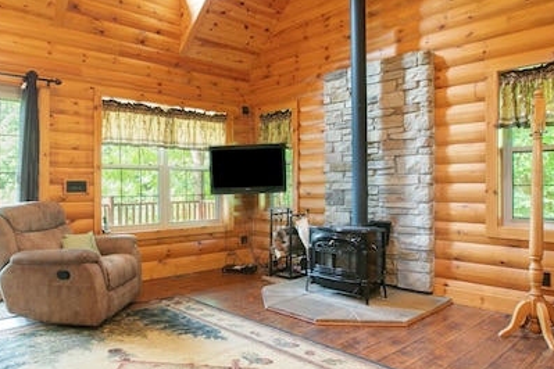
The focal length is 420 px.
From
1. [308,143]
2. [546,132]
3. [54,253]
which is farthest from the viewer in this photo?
[308,143]

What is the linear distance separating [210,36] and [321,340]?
13.0 feet

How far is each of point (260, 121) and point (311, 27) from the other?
4.64ft

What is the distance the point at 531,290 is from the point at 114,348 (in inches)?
119

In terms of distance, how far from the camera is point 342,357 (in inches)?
110

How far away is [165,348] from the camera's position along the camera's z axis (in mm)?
2796

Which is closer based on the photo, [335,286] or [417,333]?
[417,333]

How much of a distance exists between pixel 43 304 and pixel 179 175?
2.67 m

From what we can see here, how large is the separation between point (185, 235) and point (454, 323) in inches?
127

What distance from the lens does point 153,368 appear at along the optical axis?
2484mm

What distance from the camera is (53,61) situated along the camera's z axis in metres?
4.19

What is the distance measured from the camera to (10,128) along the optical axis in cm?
396

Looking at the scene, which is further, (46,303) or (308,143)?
(308,143)

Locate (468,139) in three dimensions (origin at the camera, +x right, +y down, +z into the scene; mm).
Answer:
(1744, -413, 4140)

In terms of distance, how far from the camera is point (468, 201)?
4.13 meters

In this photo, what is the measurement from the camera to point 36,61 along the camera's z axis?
4.06 meters

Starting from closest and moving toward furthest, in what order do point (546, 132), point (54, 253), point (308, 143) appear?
point (54, 253) < point (546, 132) < point (308, 143)

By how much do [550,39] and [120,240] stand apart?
4.10 metres

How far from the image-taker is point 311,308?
3722mm

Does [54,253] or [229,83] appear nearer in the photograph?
[54,253]

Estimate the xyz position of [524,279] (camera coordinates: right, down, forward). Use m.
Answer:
(2.06, 0.81, 3.81)

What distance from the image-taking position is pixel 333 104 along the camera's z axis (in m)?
4.96

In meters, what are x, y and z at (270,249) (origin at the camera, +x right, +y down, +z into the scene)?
(-0.11, 0.80, 5.17)
